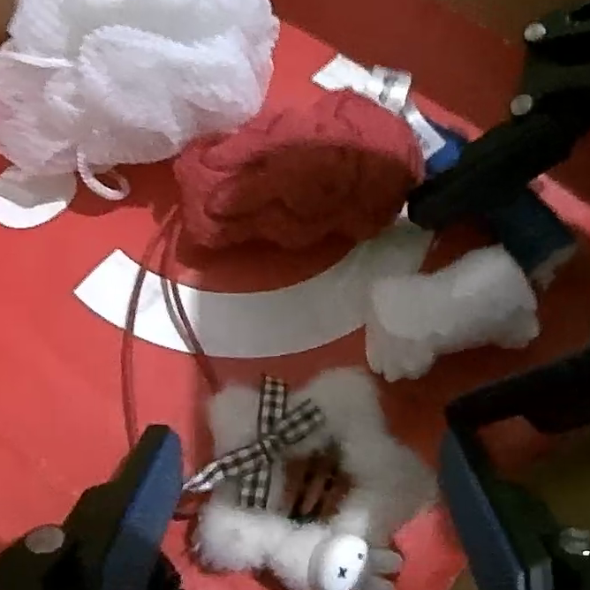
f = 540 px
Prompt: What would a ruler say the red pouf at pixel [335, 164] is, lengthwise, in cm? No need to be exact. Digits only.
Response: 7

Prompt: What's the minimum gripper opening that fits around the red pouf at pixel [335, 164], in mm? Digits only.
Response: 39

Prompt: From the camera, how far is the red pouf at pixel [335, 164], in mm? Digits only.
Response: 142

